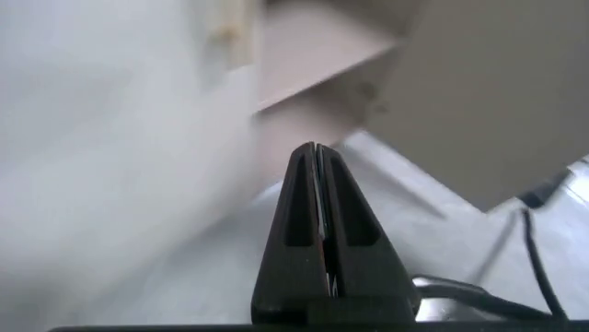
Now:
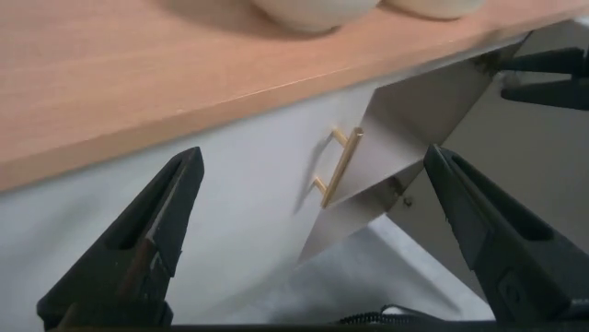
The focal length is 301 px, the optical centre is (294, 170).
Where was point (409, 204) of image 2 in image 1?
[383, 111]
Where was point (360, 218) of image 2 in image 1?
[331, 130]
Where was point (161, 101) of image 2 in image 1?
out of view
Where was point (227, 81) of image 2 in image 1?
out of view
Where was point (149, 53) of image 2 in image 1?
out of view
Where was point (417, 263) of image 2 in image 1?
[399, 177]
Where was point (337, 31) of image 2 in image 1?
out of view
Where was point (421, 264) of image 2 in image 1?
[404, 177]
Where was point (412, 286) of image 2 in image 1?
[395, 200]
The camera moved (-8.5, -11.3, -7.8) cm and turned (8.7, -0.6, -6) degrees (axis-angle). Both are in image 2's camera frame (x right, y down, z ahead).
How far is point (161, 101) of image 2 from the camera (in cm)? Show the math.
In image 1: out of view, so can't triangulate
Depth ≈ 13.8 cm
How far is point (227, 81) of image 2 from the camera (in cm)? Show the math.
In image 1: out of view, so can't triangulate
Depth ≈ 15.8 cm
